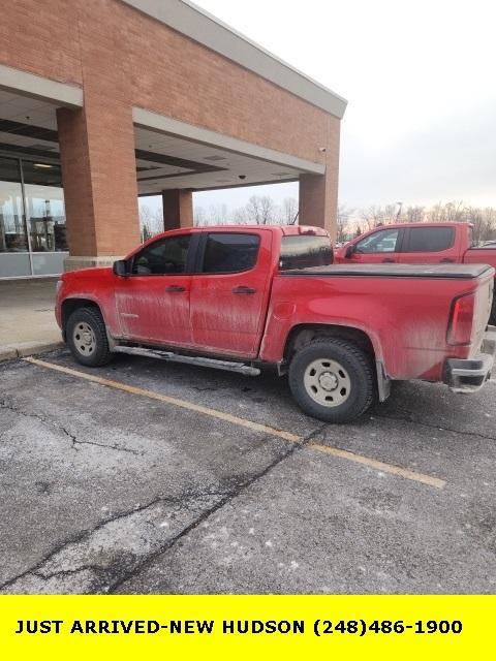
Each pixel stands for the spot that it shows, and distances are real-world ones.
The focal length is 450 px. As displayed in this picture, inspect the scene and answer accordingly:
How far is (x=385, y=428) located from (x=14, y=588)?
3.18 m

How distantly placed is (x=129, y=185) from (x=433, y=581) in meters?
10.1

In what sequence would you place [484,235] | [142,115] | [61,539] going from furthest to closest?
[484,235] → [142,115] → [61,539]

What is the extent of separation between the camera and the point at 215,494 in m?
3.11

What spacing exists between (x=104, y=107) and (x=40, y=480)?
8.97 m

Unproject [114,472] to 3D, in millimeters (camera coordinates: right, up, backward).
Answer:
(-1016, -1079, -3404)

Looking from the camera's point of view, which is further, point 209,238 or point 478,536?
point 209,238

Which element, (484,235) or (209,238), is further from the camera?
(484,235)

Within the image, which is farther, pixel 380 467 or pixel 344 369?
pixel 344 369

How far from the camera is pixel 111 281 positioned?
19.3ft

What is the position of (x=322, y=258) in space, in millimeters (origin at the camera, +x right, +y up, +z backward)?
(929, 890, -5559)

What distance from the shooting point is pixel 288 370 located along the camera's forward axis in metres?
4.59

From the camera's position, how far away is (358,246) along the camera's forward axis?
9539mm

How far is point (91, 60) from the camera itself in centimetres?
944

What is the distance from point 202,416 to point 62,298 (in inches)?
127

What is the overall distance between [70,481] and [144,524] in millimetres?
825

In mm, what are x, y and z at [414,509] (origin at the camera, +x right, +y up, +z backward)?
(1095, -1176, -2941)

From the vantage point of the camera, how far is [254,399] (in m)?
4.96

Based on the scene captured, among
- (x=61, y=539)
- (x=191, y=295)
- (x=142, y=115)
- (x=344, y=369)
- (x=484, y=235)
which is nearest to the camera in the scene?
(x=61, y=539)

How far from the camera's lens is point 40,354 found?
6.95m

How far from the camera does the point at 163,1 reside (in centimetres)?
1049

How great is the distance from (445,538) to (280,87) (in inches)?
607

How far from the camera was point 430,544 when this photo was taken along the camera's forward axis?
260 cm
